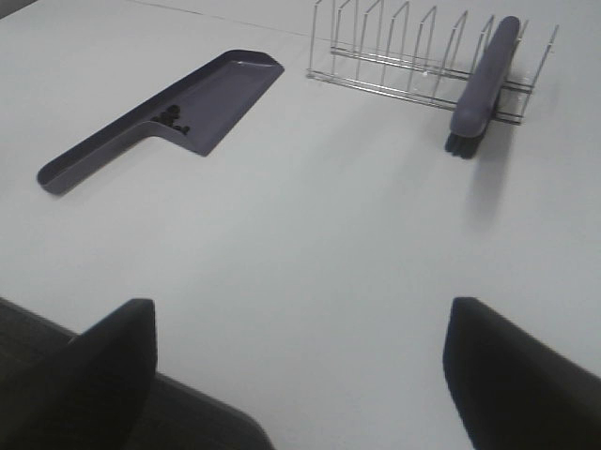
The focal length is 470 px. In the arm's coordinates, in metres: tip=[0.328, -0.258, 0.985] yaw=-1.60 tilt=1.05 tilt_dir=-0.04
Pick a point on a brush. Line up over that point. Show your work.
Brush: pixel (483, 80)
Where the gripper would land: below the image
Offset right in the image ≈ 0.190 m
Offset up in the image ≈ 0.339 m
Image right, in the arm's axes = (cos(yaw), sin(yaw)) = (cos(-1.60), sin(-1.60)) = (-0.029, -1.000)
Image up, in the arm's axes = (-sin(yaw), cos(yaw)) = (1.000, -0.029)
Move = offset right * image right + offset up * image up = 0.190 * (-0.029, -1.000) + 0.339 * (1.000, -0.029) = (0.333, -0.200) m
New position = tip + move = (0.328, -0.258) + (0.333, -0.200) = (0.661, -0.458) m
Distance to move = sqrt(0.333^2 + (-0.200)^2) = 0.388 m
Already lined up (within 0.02 m)? 0.388 >= 0.02, so no
